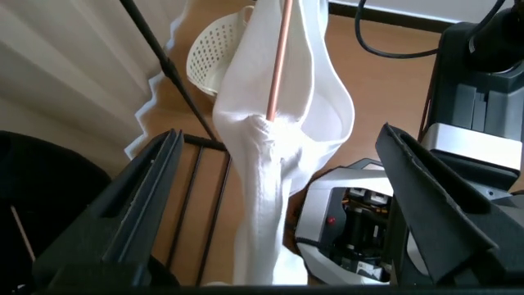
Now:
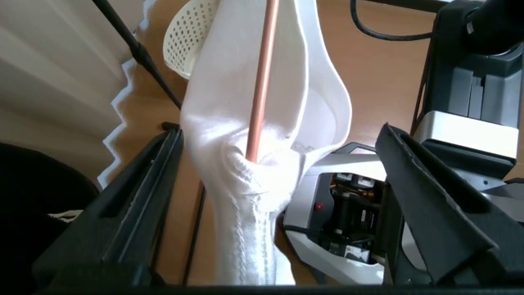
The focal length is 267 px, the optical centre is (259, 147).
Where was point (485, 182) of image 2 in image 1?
[491, 193]
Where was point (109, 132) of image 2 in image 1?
[130, 141]
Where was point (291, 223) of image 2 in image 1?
[302, 235]
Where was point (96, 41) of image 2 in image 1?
[126, 57]
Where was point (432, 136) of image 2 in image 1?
[437, 146]
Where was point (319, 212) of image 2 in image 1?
[331, 227]
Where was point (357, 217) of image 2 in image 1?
[369, 233]
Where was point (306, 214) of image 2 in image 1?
[318, 227]
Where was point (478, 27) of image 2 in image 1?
[479, 46]
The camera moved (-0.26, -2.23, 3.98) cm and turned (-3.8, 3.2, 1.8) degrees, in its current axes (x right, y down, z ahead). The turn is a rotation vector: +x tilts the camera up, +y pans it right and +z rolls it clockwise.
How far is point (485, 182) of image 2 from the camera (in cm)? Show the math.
In image 1: (491, 193)
Lens distortion: small
With the camera's turn undone = (491, 193) rotated by (3.8, -3.2, -1.8) degrees = (465, 167)
Shift in x = 465 - 485 = -20 px
Pixels from centre = 465 - 259 = 206 px
Depth = (focal length * move right - pixels from centre * move ahead) / shift = (267 * (-0.26) - 206 * 3.98) / (-20) = (-69.42 - 819.88) / (-20) = -889.3 / (-20) = 44.5 cm
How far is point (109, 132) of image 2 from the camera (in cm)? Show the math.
In image 1: (130, 141)
Lens distortion: small
With the camera's turn undone = (130, 141) rotated by (3.8, -3.2, -1.8) degrees = (110, 127)
Shift in y = 127 - 132 = -5 px, too small to triangulate
Depth by eye: about 129.3 cm
